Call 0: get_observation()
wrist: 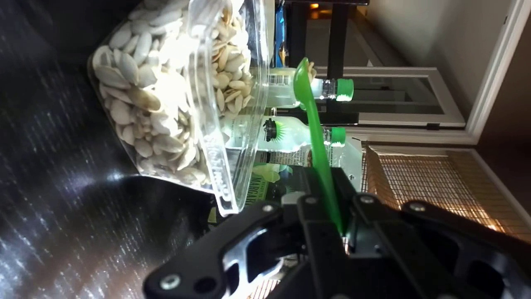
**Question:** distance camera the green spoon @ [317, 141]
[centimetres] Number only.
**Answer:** 17.2

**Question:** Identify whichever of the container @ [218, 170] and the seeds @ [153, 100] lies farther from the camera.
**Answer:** container

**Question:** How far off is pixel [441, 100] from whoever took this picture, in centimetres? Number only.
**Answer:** 253.3

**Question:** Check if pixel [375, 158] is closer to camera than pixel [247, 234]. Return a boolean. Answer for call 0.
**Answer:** False

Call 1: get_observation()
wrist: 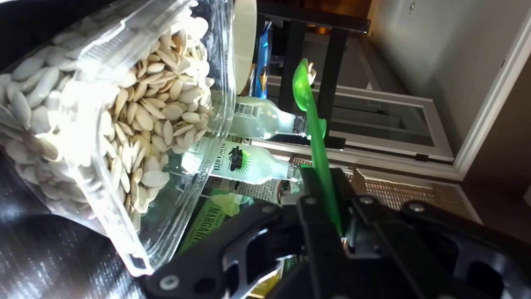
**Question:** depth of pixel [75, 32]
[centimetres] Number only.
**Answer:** 16.2

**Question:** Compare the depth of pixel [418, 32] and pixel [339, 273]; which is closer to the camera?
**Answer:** pixel [339, 273]

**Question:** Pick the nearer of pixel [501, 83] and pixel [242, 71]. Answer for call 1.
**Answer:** pixel [242, 71]

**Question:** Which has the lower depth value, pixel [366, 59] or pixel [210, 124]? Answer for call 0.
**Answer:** pixel [210, 124]

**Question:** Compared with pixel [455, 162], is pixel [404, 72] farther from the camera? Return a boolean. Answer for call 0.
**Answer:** True

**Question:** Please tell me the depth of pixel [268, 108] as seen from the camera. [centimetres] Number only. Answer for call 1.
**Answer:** 32.7

